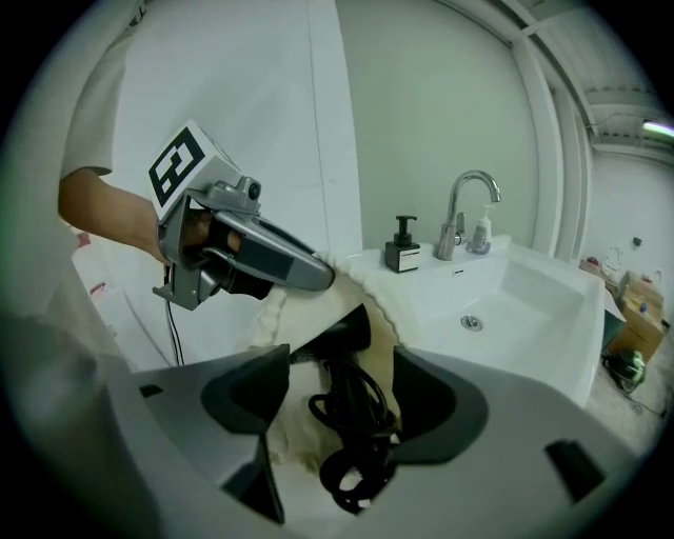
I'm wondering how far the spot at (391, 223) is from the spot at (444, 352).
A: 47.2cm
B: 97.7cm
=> A
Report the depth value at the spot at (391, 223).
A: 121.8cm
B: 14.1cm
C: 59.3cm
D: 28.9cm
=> C
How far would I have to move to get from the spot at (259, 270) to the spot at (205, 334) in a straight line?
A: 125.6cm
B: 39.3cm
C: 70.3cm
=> C
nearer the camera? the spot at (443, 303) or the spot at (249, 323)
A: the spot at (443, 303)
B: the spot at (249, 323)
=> A
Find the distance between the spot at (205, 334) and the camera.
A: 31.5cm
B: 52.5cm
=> B
